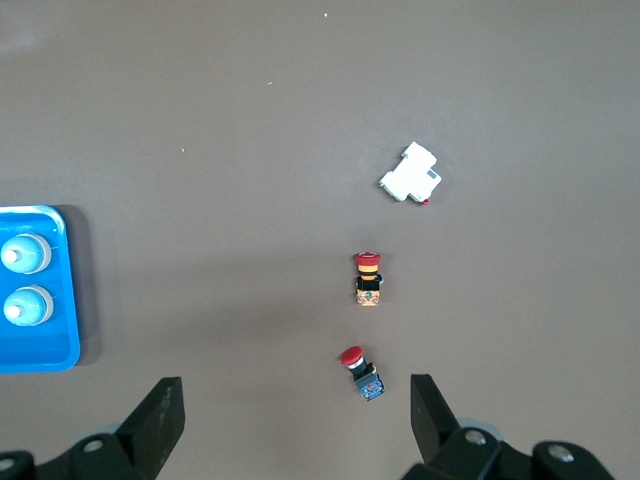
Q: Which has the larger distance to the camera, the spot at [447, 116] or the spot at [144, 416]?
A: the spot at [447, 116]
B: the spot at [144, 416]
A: A
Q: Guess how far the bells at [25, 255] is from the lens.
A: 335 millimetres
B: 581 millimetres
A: B
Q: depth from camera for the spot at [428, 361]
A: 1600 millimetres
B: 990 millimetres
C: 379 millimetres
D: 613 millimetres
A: D
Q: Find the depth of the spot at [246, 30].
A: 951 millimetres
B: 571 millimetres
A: B
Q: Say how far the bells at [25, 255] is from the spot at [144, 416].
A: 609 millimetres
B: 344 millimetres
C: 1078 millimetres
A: A
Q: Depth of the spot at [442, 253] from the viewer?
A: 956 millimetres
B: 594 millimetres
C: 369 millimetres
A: B
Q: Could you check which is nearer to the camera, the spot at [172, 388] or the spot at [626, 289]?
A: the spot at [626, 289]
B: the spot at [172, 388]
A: B
